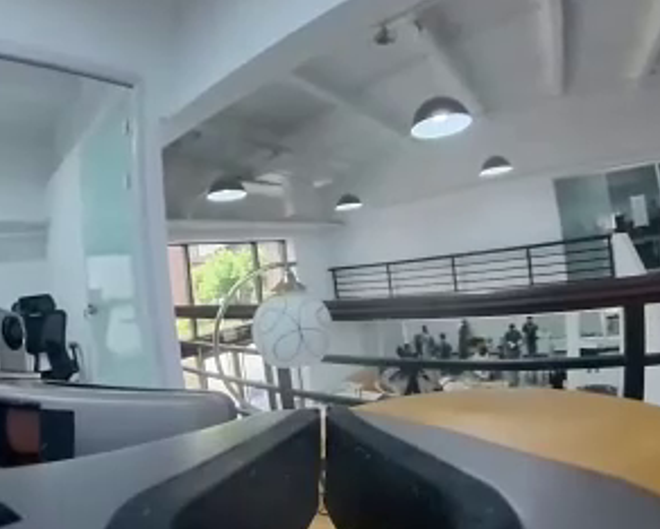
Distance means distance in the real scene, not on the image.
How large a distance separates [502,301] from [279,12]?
1.560 m

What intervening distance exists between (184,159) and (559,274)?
6350 millimetres

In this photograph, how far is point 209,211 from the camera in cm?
483.8

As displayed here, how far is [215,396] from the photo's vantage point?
0.115 metres

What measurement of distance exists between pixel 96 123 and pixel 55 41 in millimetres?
680

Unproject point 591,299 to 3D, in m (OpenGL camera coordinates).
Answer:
(0.740, -0.108, -0.844)

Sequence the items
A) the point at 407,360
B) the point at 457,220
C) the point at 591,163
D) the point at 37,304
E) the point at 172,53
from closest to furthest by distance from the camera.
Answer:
the point at 407,360 → the point at 172,53 → the point at 37,304 → the point at 591,163 → the point at 457,220

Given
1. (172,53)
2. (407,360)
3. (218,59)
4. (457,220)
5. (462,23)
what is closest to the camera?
(407,360)

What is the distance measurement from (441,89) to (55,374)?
563.0 centimetres

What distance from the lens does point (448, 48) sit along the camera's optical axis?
3.690 meters

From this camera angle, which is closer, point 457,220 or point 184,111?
point 184,111

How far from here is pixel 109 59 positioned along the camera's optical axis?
1579 millimetres

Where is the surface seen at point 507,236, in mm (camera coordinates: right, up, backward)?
(3160, 475, -5714)

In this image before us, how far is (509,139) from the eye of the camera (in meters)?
5.169

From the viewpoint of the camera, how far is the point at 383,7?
3.931 ft

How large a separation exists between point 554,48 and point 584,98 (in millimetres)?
1585

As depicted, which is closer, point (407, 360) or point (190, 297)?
point (407, 360)

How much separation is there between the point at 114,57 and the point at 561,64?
522.1 centimetres

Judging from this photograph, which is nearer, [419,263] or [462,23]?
[462,23]

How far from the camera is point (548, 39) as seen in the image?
337.1cm

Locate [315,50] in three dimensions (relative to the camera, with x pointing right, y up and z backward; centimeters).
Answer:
(-6.5, 101.1, -144.7)

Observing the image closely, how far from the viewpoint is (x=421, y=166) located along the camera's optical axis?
19.083ft

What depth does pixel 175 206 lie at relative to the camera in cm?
445.9
